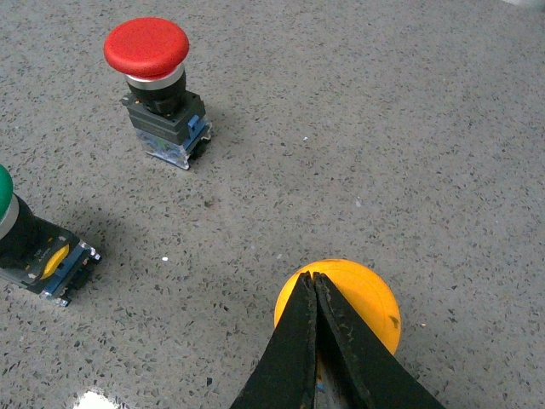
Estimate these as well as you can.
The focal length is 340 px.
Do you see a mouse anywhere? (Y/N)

N

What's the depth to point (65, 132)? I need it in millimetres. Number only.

217

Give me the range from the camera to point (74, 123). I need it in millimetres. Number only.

221

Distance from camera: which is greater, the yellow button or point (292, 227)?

point (292, 227)

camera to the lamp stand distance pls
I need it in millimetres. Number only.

Not in frame

